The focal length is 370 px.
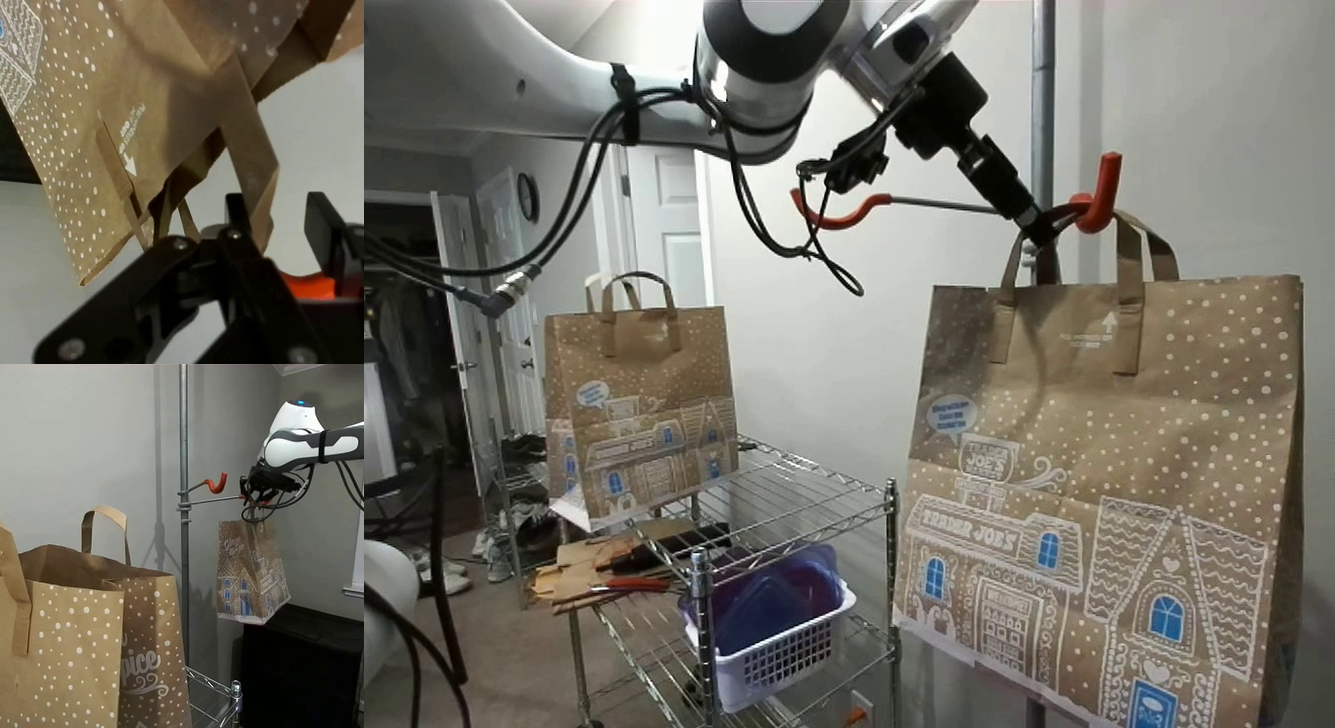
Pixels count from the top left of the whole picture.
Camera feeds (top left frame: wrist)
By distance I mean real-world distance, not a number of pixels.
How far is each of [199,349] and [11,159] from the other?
816 mm

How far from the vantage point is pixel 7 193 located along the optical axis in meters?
1.38

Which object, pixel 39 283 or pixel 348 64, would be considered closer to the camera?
pixel 348 64

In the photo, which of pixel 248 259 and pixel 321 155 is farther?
pixel 321 155

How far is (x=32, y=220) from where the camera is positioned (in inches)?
53.88

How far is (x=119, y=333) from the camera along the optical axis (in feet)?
0.28

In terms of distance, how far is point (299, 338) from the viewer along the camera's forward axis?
0.07 m

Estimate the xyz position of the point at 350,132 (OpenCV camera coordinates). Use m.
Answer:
(0.235, -0.068, 0.502)

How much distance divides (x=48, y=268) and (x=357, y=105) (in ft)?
3.73

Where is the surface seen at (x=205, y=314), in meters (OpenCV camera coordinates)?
(0.049, 0.278, 0.774)

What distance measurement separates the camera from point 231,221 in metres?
0.14

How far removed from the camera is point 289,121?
59.5 cm

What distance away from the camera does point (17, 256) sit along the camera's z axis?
4.207ft

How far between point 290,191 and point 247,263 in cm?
50.7

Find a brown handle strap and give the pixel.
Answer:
[249,156]

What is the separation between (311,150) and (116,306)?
51.7 centimetres

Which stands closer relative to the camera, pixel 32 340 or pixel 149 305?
pixel 149 305

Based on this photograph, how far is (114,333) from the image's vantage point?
0.09 m
